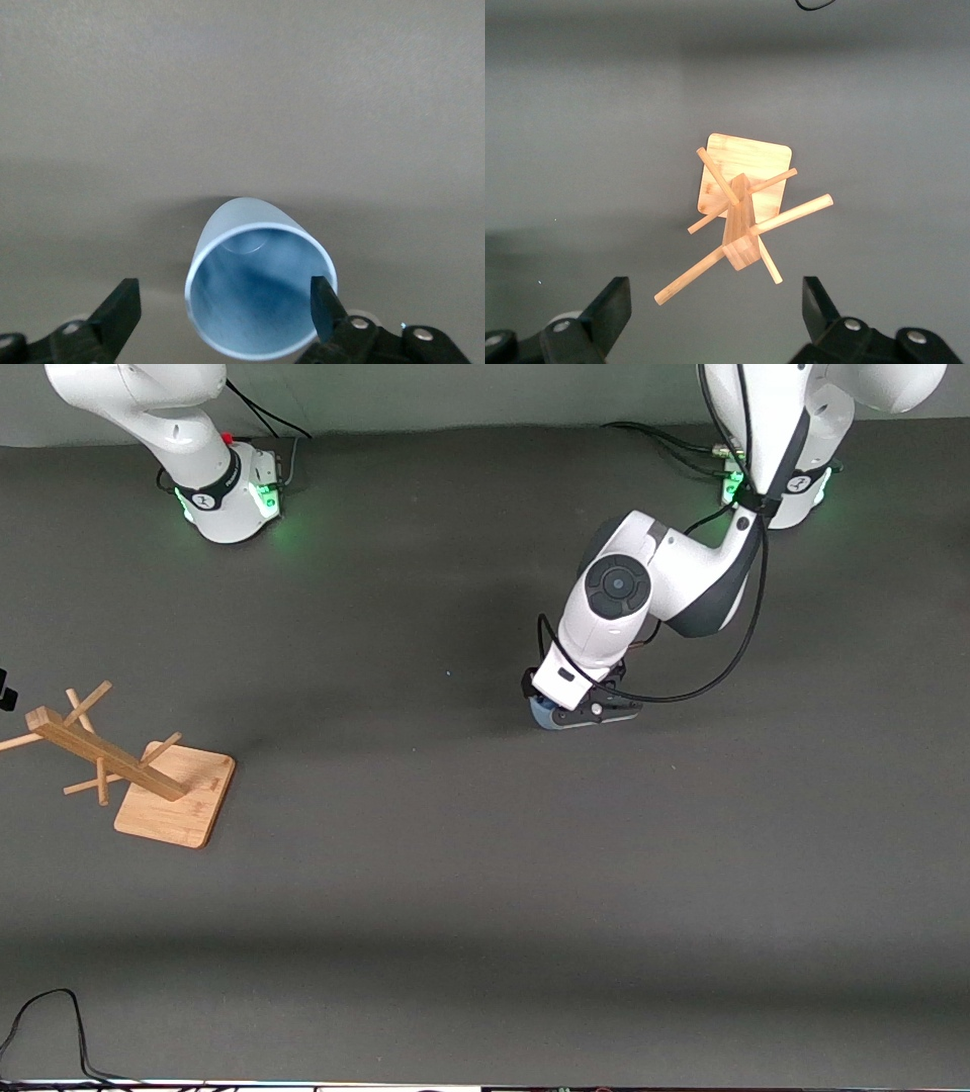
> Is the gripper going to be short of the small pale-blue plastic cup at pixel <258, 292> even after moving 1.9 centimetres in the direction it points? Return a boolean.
true
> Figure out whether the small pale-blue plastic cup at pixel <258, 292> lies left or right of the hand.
right
